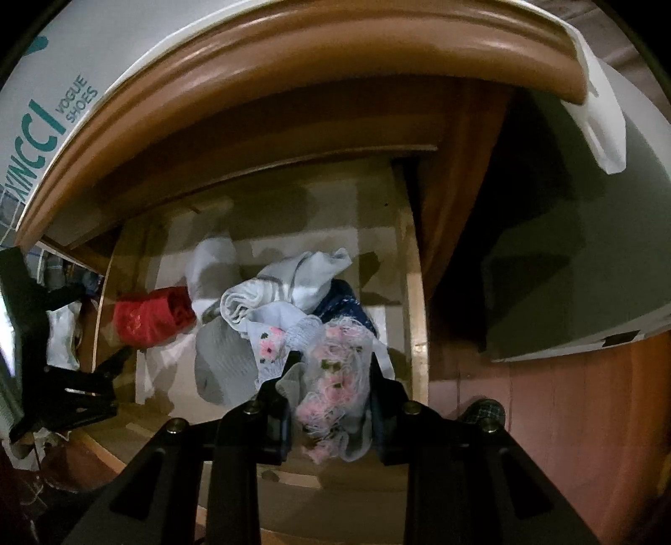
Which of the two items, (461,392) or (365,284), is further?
(461,392)

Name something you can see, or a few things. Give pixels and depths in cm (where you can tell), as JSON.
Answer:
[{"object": "shoe box", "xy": [50, 117]}, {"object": "wooden drawer", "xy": [417, 302], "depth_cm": 15.3}, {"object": "pink floral lace underwear", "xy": [339, 390]}]

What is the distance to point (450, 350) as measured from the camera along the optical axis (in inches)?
17.18

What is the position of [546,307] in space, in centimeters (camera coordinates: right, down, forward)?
(19.7, 1.7, 17.8)

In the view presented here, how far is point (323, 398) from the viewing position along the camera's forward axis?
0.314ft

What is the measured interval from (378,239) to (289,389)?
18.4 cm

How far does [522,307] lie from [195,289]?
342 millimetres

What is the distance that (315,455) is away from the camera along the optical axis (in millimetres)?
89

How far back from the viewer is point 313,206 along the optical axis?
0.272 m

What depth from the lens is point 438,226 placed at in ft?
0.532

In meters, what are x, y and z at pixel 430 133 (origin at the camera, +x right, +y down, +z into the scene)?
(0.044, -0.070, 0.095)

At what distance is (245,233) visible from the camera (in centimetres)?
28.0

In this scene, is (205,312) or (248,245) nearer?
(205,312)

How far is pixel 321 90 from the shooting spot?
7.5 centimetres

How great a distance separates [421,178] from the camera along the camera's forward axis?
152 millimetres

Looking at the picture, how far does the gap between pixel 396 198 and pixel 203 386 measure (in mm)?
234

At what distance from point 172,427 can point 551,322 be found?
26.9 centimetres

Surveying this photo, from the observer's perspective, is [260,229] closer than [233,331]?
No
